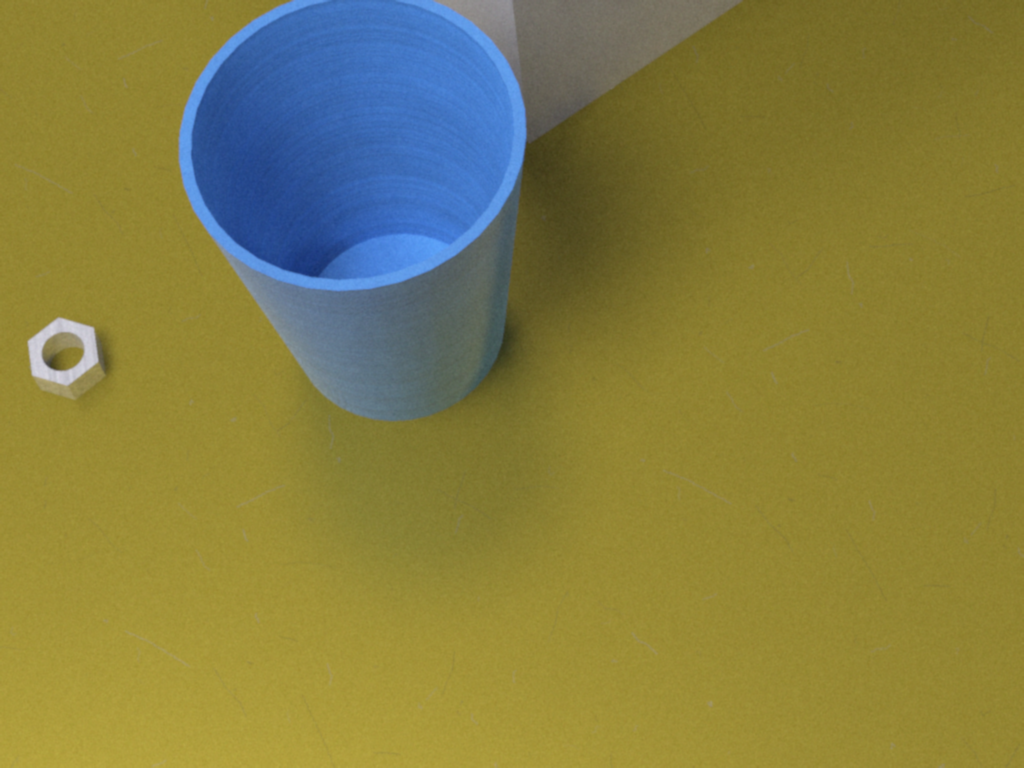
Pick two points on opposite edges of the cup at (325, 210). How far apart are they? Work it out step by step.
Physical size ≈ 8.1 cm
Edge pixels: (194, 210), (517, 210)
Size in the image = 517 - 194 = 323 px
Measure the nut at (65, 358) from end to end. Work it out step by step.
Physical size ≈ 2.1 cm
Edge pixels: (37, 381), (96, 335)
Size in the image = √((96 - 37)² + (381 - 335)²) = 75 px
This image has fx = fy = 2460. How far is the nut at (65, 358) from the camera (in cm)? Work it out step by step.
Distance = focal length · physical size / size in the image = 2460 · 2.1 / 75 = 68.9 cm
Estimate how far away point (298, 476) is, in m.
0.696
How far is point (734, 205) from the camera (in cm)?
72.3
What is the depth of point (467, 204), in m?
0.693
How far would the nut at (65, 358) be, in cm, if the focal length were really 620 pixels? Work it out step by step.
Distance = focal length · physical size / size in the image = 620 · 2.1 / 75 = 17.4 cm
